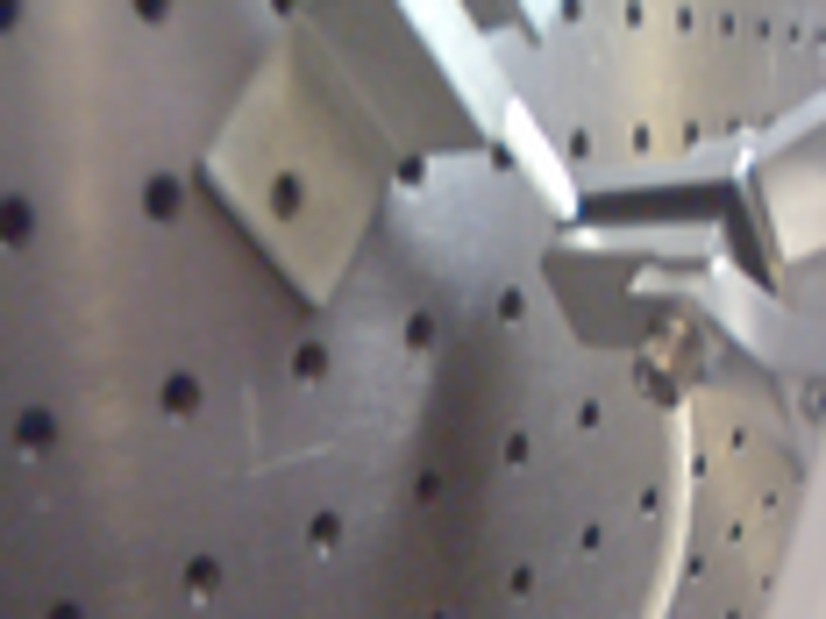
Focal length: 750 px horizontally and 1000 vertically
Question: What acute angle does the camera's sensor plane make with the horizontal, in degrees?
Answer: 37°

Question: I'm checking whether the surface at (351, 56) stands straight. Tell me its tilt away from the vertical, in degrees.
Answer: 1°

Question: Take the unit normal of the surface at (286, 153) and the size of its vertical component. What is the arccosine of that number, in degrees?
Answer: 3°

